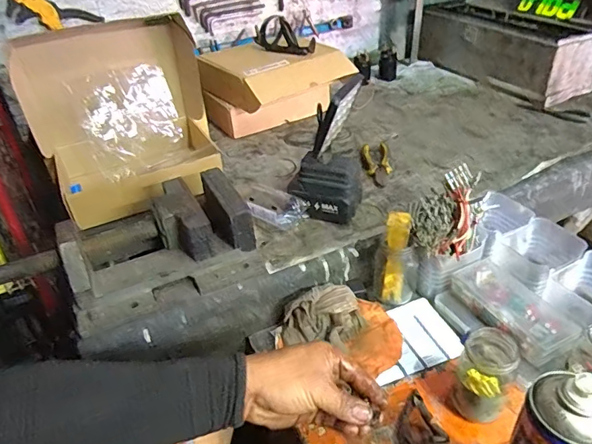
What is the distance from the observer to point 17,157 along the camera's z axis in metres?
1.05

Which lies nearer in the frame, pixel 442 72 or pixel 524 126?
pixel 524 126

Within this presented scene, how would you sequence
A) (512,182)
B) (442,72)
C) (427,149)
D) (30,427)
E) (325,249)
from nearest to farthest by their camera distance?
(30,427)
(325,249)
(512,182)
(427,149)
(442,72)

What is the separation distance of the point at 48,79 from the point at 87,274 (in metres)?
0.40

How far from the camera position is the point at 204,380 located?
1.492ft

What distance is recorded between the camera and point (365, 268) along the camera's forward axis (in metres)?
0.72

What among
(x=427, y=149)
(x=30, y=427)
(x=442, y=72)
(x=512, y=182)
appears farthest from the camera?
(x=442, y=72)

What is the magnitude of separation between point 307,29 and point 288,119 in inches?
12.20

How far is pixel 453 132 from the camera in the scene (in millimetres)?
1009

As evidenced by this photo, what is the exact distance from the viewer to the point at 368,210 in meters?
0.78

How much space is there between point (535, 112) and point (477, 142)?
0.803 ft

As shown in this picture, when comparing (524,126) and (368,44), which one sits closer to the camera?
(524,126)

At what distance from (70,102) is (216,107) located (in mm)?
302

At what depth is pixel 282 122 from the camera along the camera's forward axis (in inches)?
42.28

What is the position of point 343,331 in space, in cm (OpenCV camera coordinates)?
(6.5, 15.0, 62.8)

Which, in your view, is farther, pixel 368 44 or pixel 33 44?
pixel 368 44

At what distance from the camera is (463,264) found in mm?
679

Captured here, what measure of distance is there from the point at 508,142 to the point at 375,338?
572 millimetres

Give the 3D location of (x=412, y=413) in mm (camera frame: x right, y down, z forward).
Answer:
(138, 228, 548)

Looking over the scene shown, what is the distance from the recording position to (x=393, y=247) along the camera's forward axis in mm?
647

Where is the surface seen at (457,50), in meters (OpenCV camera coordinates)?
(0.460, -0.490, 1.311)

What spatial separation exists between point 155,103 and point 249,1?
428 millimetres

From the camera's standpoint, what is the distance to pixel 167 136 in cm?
89.8
